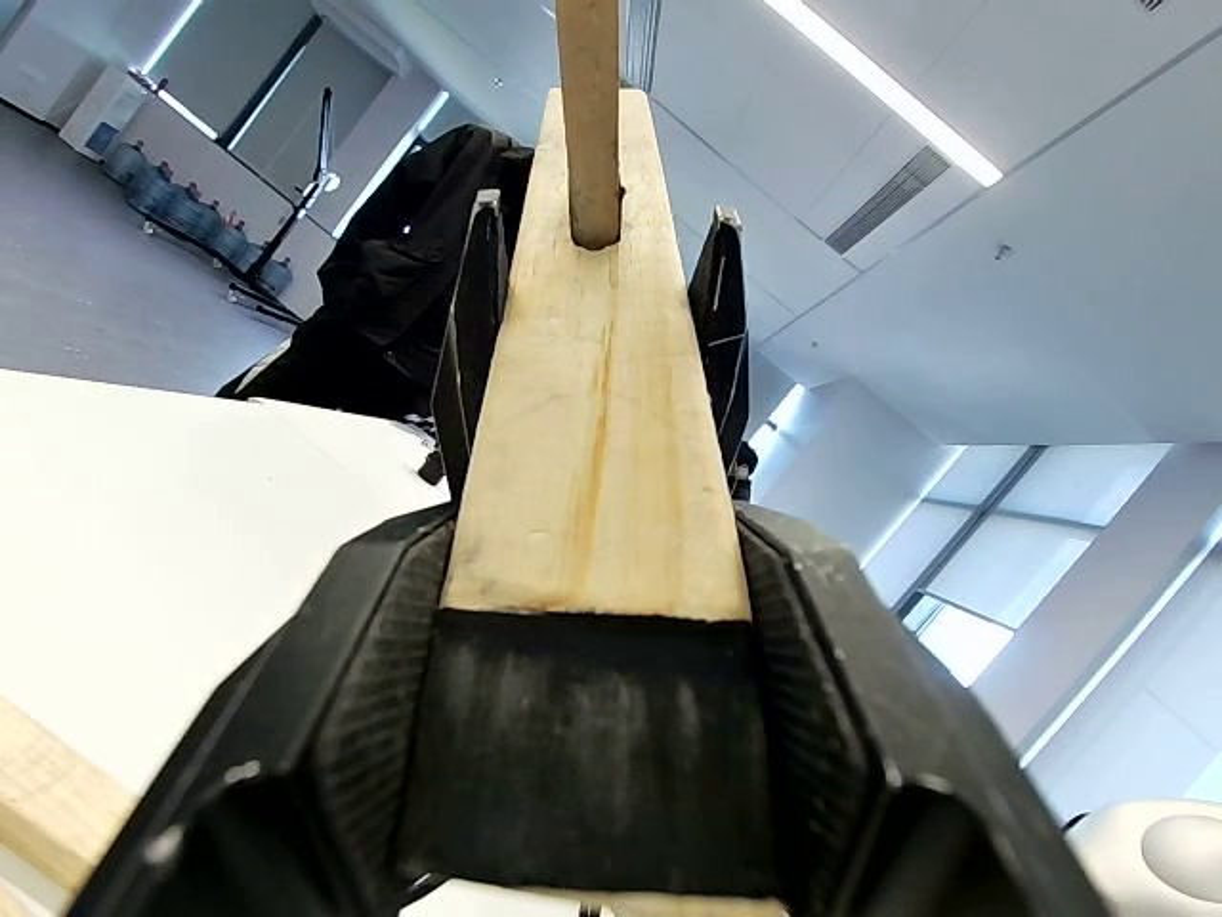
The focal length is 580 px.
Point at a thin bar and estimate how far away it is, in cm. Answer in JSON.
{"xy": [587, 115], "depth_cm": 11.6}
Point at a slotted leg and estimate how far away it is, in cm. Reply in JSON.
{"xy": [590, 438], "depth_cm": 9.3}
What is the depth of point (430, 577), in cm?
7.4
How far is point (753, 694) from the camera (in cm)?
6.9
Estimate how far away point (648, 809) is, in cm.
6.4
